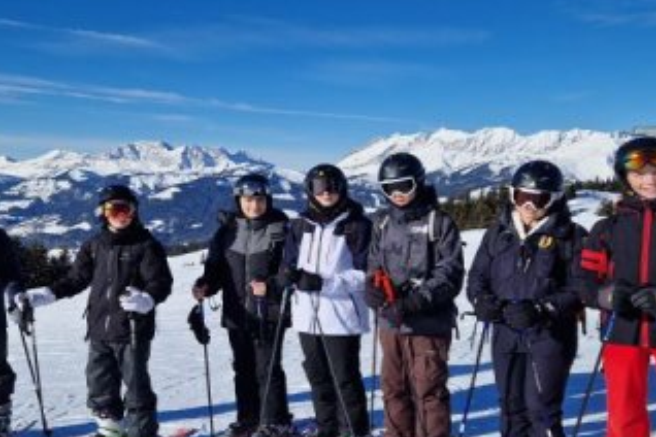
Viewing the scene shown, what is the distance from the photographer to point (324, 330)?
5.22 meters

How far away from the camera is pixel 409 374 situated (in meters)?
4.98

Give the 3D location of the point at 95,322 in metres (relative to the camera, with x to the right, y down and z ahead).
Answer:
(-1.70, 0.77, 5.49)

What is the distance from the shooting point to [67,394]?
794 cm

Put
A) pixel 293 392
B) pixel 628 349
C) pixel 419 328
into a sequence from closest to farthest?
pixel 628 349 < pixel 419 328 < pixel 293 392

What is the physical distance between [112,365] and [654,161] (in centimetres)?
393

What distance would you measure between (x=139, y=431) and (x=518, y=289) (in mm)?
3030

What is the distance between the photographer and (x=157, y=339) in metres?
11.8

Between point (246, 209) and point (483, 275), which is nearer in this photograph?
point (483, 275)

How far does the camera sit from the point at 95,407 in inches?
219

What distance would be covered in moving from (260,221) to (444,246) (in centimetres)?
150

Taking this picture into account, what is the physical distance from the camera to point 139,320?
17.8 ft

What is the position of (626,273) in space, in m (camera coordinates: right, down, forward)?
(1.55, 0.29, 3.99)

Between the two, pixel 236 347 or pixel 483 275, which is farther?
pixel 236 347

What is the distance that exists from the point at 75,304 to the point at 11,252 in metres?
11.7

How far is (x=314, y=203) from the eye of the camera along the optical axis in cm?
531

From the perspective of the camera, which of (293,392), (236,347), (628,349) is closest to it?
(628,349)

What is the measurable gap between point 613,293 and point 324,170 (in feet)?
7.06

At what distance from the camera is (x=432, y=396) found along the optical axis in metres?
4.88

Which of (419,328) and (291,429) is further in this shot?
(291,429)

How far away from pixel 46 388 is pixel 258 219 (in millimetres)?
4186

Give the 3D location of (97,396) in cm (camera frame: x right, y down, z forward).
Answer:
(-172, 134, 558)

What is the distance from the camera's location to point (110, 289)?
18.0ft
